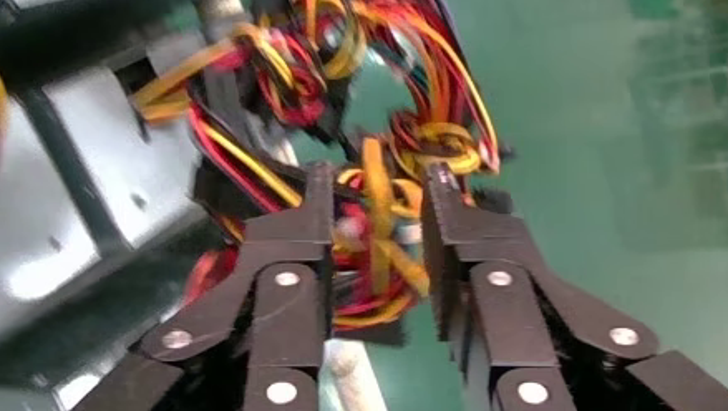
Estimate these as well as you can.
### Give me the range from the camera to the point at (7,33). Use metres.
~0.246m

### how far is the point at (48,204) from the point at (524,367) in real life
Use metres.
~0.191m

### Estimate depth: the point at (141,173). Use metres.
~0.266m

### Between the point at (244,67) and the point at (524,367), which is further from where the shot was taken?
The point at (244,67)

